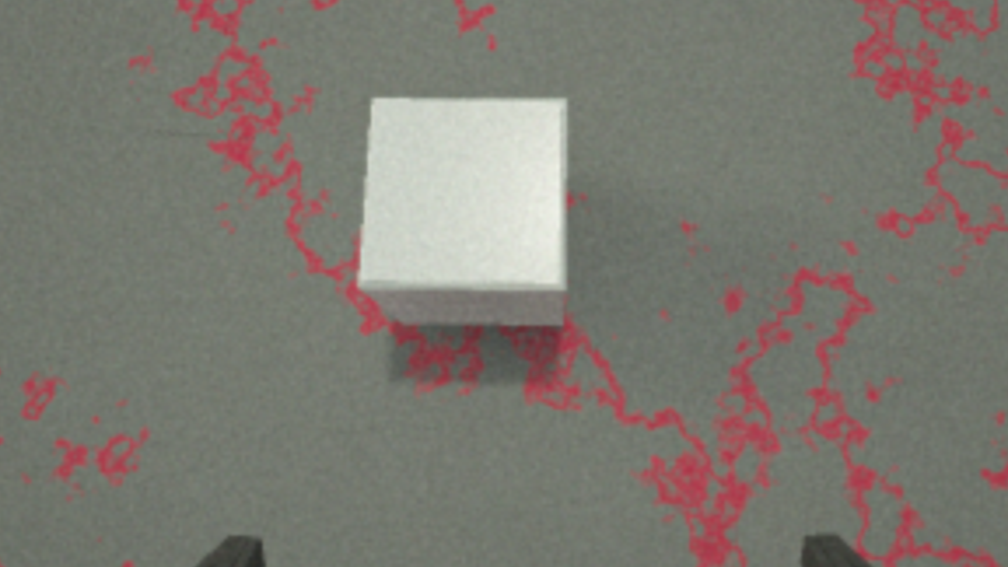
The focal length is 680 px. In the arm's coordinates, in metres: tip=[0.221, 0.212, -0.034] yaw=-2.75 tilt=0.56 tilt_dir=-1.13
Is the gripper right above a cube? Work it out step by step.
Cube: pixel (467, 211)
Spot straight below the gripper: (539, 530)
Offset right in the picture ≈ -0.012 m
Offset up in the picture ≈ 0.058 m
Picture right, in the arm's axes = (cos(yaw), sin(yaw)) = (cos(-2.75), sin(-2.75)) = (-0.924, -0.382)
Picture up, in the arm's axes = (-sin(yaw), cos(yaw)) = (0.382, -0.924)
Move = offset right * picture right + offset up * picture up = -0.012 * (-0.924, -0.382) + 0.058 * (0.382, -0.924) = (0.033, -0.049) m
Goal = tip + move = (0.221, 0.212) + (0.033, -0.049) = (0.254, 0.163) m
Distance to move = sqrt(0.033^2 + (-0.049)^2) = 0.059 m
Lined up (within 0.02 m)? 0.059 >= 0.02, so no
